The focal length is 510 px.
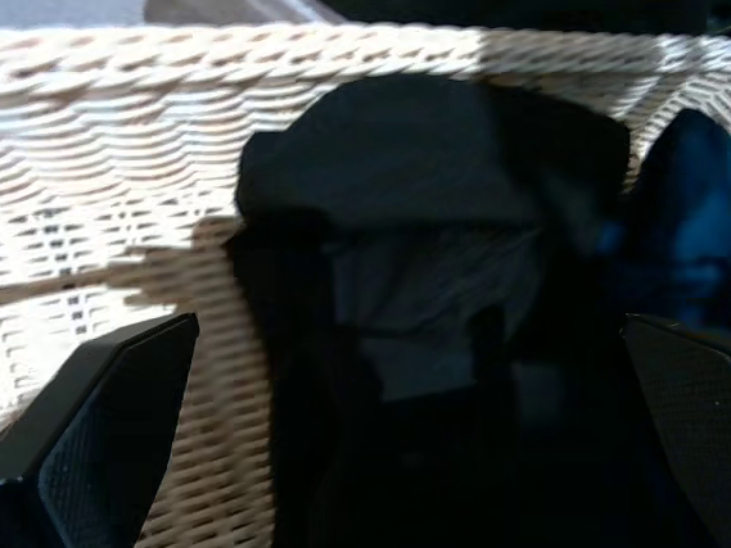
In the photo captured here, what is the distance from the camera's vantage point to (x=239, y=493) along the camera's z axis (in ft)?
0.574

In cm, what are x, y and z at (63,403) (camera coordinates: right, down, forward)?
(-4.3, 1.9, 7.0)

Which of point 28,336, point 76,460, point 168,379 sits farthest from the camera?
point 28,336

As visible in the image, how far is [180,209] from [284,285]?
1.76 inches

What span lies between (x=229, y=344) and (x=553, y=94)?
0.155 m

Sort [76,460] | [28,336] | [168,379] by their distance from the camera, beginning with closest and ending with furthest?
[76,460] < [168,379] < [28,336]

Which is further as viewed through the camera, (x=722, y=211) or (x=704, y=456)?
(x=722, y=211)

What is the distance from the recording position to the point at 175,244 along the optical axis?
0.565ft

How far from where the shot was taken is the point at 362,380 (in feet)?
0.587

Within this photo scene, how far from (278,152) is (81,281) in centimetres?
7.8

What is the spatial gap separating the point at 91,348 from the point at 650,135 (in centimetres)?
24.6

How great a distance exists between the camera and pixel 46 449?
2.42 inches

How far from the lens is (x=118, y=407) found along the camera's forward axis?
3.06 inches

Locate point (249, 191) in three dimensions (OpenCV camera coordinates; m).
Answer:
(-0.039, -0.027, 0.168)

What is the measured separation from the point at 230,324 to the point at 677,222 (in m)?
0.194

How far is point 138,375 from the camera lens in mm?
84

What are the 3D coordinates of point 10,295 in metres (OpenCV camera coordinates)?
(-0.112, 0.007, 0.156)

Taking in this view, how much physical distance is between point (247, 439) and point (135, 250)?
7.7cm

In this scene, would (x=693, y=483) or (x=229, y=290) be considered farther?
(x=229, y=290)

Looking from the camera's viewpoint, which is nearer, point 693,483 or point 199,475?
point 693,483

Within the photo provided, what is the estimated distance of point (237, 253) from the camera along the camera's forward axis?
186 mm

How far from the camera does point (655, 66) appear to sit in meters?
0.202

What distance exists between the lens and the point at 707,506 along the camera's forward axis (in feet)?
0.280
